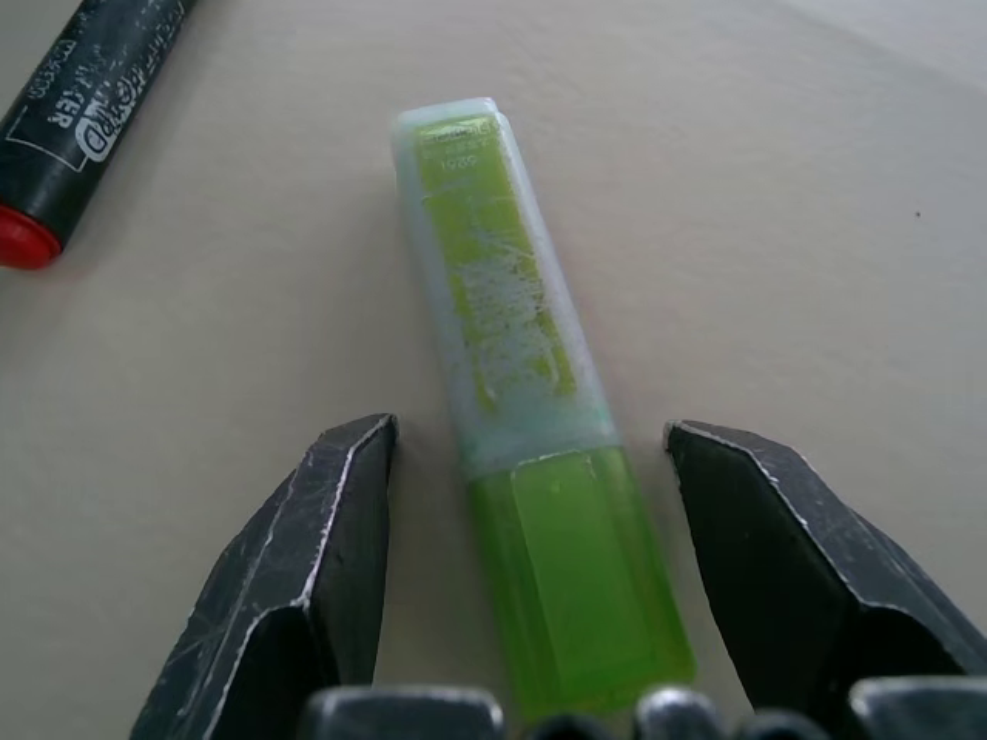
Q: Looking at the highlighter located at (x=518, y=418), how wide is it (inches)? Answer in a sentence.
A: I'd put it at 0.9 inches.
Q: Can you tell how far the highlighter located at (x=518, y=418) is from the camera (inches)? Tell me briefly.
A: Estimated at 3.6 inches.
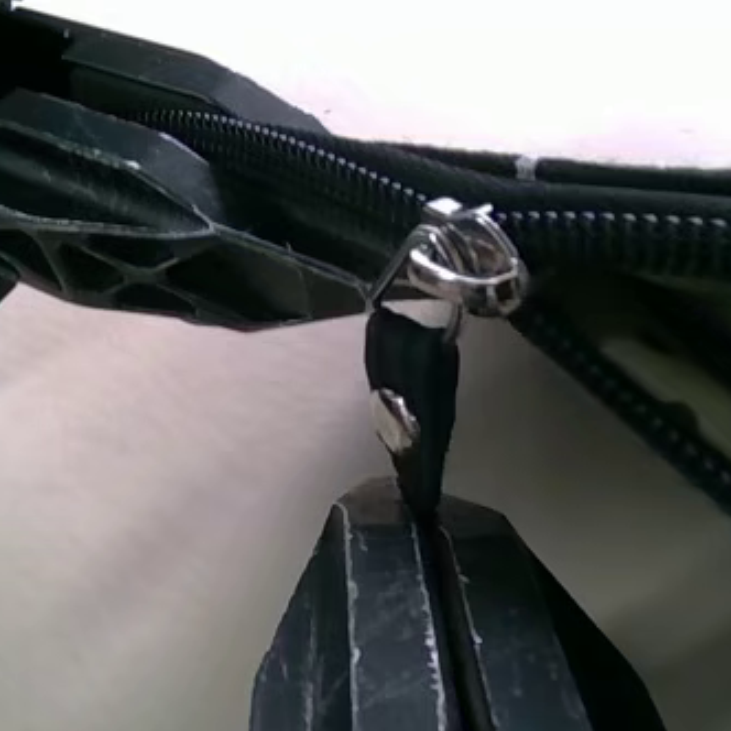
Q: Looking at the metal zipper slider located at (x=461, y=258), how wide is it (inches)? Answer in a sentence.
A: I'd put it at 0.4 inches.
Q: Can you tell how far the metal zipper slider located at (x=461, y=258) is from the camera (inches)? Tell me briefly.
A: Estimated at 2.8 inches.
